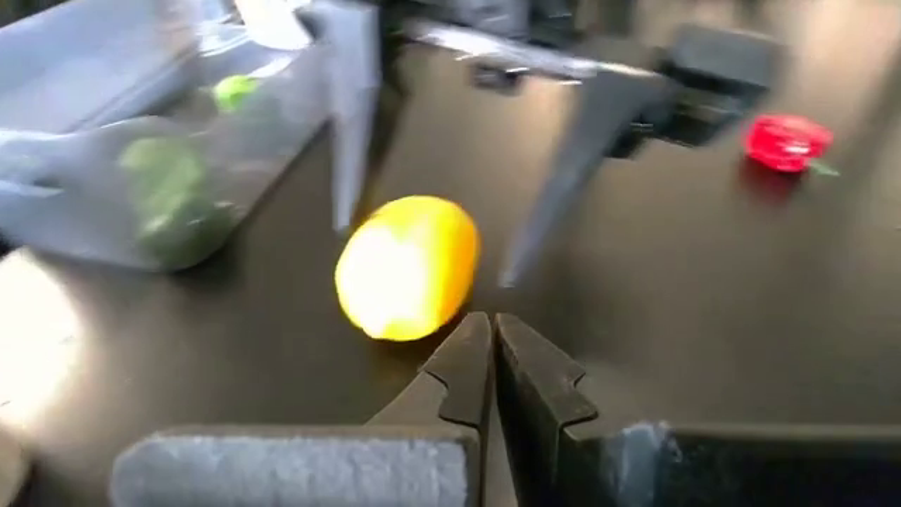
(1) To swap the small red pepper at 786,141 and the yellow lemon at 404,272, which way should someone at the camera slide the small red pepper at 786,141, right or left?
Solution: left
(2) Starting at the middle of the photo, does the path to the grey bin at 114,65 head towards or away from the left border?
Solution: towards
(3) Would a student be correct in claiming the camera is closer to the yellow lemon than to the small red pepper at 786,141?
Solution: yes
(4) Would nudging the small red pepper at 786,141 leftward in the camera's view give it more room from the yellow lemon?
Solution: no
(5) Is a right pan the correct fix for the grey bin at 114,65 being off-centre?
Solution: no
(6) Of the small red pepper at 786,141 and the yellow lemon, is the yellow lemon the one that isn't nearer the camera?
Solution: no
